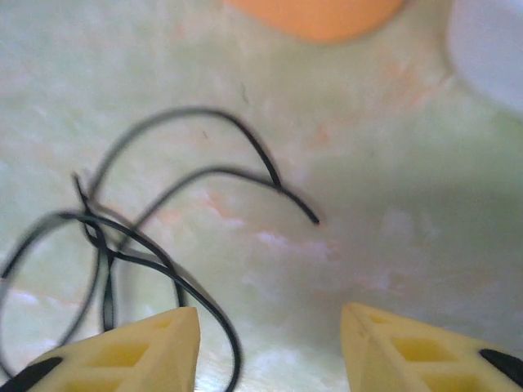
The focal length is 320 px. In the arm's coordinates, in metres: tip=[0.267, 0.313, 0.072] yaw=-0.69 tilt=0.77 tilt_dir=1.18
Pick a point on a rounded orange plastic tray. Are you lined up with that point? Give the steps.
Rounded orange plastic tray: pixel (314, 16)
Going straight down, the gripper lands at: (303, 310)
Error right in the image ≈ 0.018 m
Error up in the image ≈ 0.129 m
Image right, in the arm's axes = (cos(yaw), sin(yaw)) = (cos(-0.69), sin(-0.69)) = (0.771, -0.637)
Image up, in the arm's axes = (-sin(yaw), cos(yaw)) = (0.637, 0.771)
Move = error right × image right + error up × image up = 0.018 × (0.771, -0.637) + 0.129 × (0.637, 0.771) = (0.096, 0.088) m
Goal = tip + move = (0.267, 0.313) + (0.096, 0.088) = (0.363, 0.401) m
Distance to move = √(0.096² + 0.088²) = 0.130 m
Lined up (within 0.02 m)? 0.130 ≥ 0.02, so no
